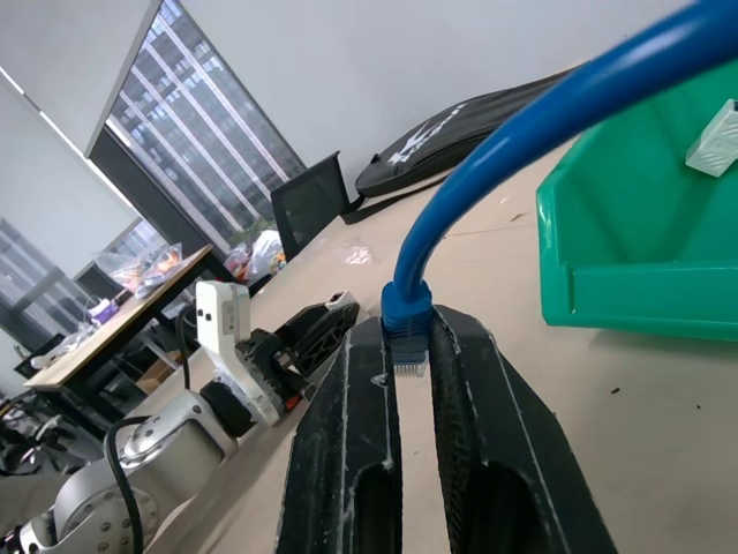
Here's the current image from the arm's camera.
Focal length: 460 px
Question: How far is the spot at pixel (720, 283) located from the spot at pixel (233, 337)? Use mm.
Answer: My estimate is 260 mm.

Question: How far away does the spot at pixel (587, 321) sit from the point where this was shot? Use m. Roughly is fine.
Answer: Somewhere near 0.18 m.

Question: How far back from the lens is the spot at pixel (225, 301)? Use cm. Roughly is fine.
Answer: It's about 30 cm away.

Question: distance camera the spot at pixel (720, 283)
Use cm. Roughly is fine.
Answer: Looks like 14 cm.

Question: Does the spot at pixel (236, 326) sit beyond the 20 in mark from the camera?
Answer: No.

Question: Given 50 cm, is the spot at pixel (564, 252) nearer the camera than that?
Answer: Yes.

